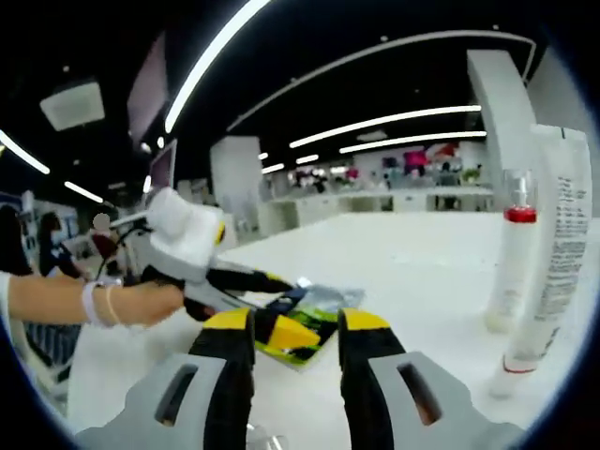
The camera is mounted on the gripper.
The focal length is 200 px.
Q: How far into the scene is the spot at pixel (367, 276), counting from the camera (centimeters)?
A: approx. 31.9 cm
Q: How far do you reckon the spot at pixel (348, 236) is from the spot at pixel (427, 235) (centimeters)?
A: approx. 24.0 cm
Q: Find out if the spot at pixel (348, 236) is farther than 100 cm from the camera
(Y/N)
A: N
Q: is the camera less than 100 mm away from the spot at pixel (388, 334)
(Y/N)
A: Y
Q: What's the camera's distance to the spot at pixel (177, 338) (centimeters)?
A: approx. 19.6 cm
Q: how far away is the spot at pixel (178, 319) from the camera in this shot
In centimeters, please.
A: approx. 24.3 cm
